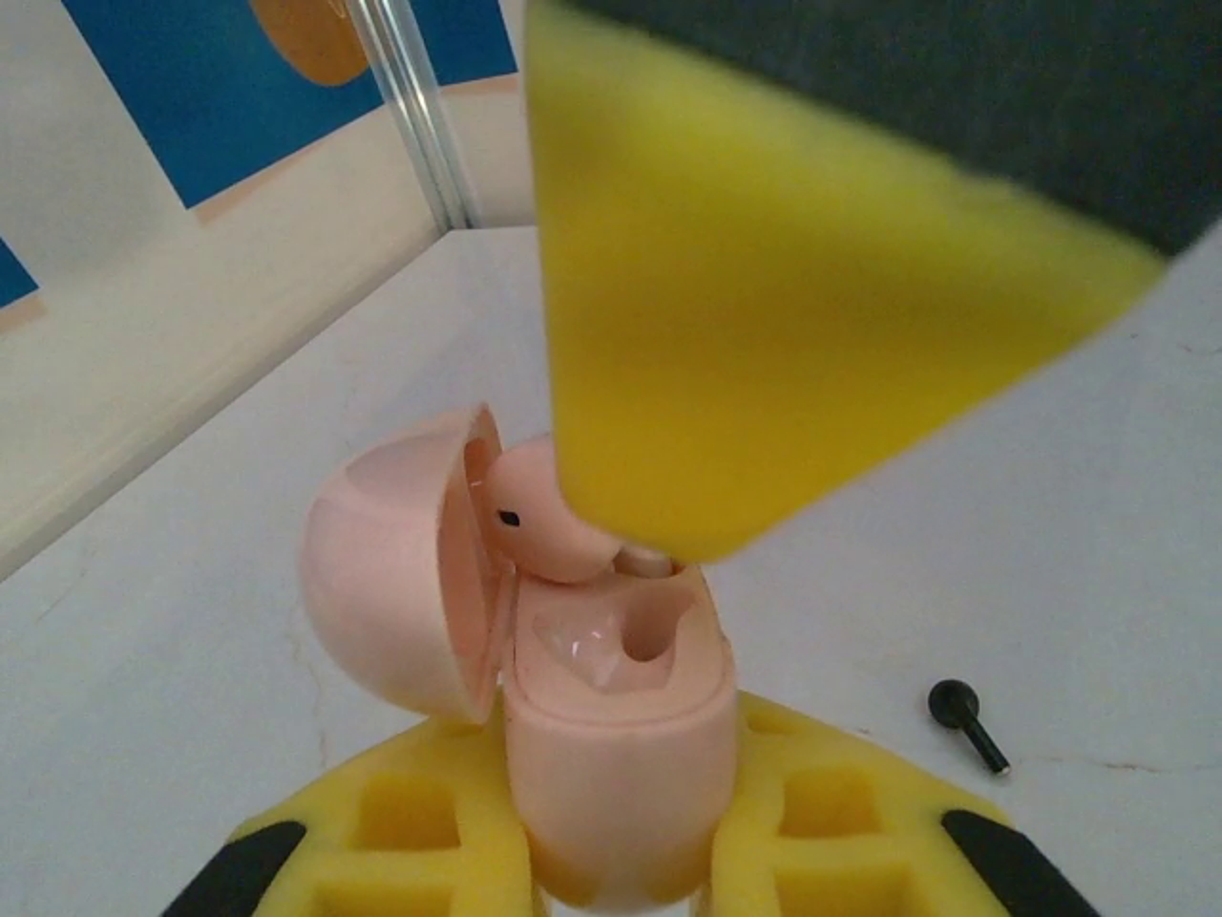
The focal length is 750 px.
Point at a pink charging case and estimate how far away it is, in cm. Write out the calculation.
Location: (613, 663)
Opposite edges: (367, 452), (713, 829)
Apparent size = √((713 − 367)² + (829 − 452)²) = 512 px
Real size ≈ 4.6 cm
Depth = focal length × real size ÷ apparent size = 750 × 4.6 ÷ 512 = 6.7 cm
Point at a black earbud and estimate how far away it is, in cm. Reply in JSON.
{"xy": [951, 698], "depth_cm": 24.8}
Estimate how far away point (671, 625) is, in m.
0.069
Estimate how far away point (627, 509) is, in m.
0.060
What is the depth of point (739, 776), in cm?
6.9
